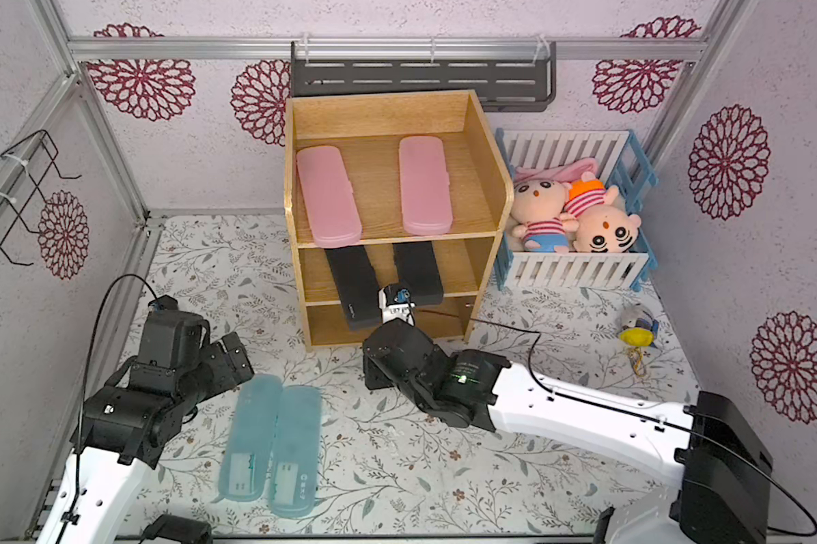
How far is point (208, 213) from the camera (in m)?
1.252
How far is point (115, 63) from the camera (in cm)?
98.5
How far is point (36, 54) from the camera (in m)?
0.893
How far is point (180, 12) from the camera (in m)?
0.917
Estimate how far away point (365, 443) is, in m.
0.886
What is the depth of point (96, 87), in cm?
102.3
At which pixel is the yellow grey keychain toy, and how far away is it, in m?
(642, 334), 0.974 m
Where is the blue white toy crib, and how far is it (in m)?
(620, 159), 1.155 m
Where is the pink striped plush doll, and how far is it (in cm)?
(539, 197), 105.1 cm
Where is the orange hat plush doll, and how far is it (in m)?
(590, 213), 1.061 m
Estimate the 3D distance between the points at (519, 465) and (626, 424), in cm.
43.8
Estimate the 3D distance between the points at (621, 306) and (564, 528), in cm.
48.0
